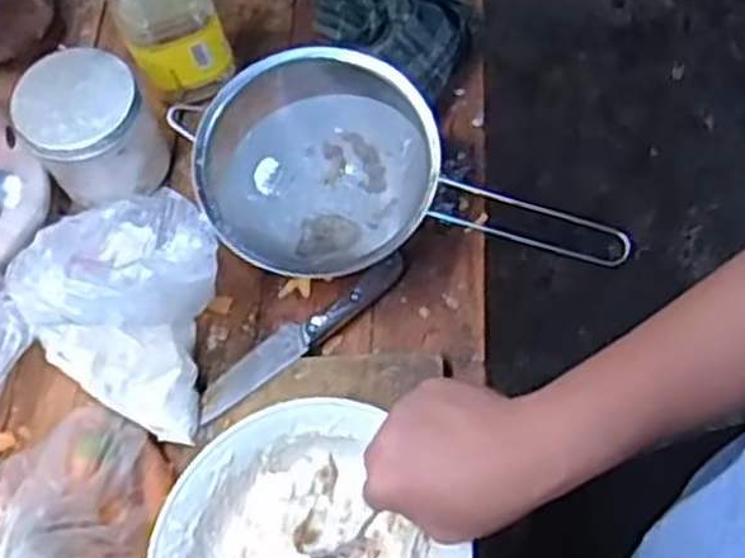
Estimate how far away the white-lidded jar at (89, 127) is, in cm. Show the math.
Edge pixels: (49, 53), (125, 199)
True span ≈ 12.6 cm
Apparent span = sqrt((125 - 49)^2 + (199 - 53)^2) = 165 px
Focal length ≈ 920 px
Depth = focal length * true span / apparent span = 920 * 12.6 / 165 = 70.3 cm
